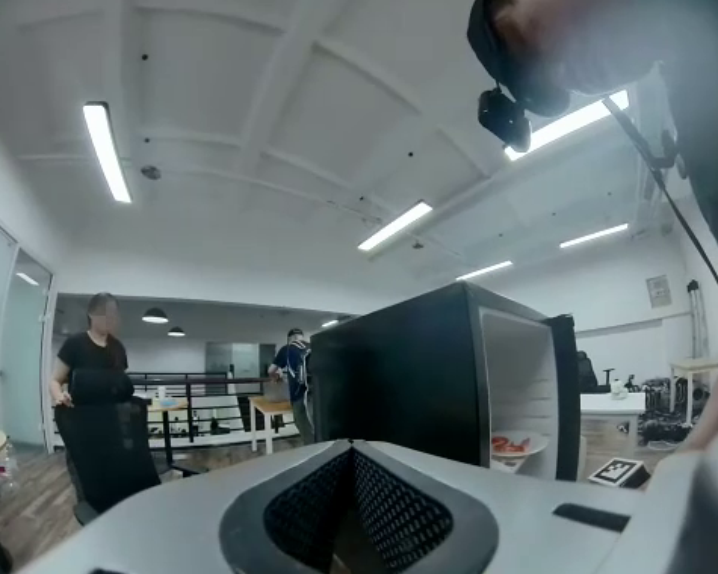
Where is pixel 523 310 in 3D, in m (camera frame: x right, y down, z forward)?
(0.243, 0.026, 0.298)

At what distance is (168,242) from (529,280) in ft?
20.893

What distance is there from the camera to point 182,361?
3523mm

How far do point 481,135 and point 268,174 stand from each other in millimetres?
2764

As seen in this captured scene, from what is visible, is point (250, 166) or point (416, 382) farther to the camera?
point (250, 166)

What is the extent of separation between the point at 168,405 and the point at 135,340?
2.477 metres

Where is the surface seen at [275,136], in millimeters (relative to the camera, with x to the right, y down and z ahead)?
(-966, -1861, 2528)

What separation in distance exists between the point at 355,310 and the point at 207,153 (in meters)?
3.398

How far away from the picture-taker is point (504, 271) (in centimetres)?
462.6

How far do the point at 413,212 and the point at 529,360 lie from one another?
95.24 inches

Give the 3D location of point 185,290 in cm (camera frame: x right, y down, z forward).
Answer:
(-244.2, -3.7, 276.8)

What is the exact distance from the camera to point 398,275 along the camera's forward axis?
5168 mm

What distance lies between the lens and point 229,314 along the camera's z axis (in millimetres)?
4227

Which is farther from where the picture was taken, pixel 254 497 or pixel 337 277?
pixel 337 277

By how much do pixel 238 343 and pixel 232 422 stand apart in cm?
158.0

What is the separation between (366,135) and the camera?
2.592m

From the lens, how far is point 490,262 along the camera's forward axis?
15.647 feet

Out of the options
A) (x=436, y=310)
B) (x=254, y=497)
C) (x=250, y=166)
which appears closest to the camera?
(x=254, y=497)

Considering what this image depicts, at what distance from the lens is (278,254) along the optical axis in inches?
145.62

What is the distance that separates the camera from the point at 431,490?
0.054m

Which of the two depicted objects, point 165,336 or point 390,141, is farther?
point 165,336

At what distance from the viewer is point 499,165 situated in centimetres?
277.2

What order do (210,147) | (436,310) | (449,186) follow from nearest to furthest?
(436,310) < (210,147) < (449,186)
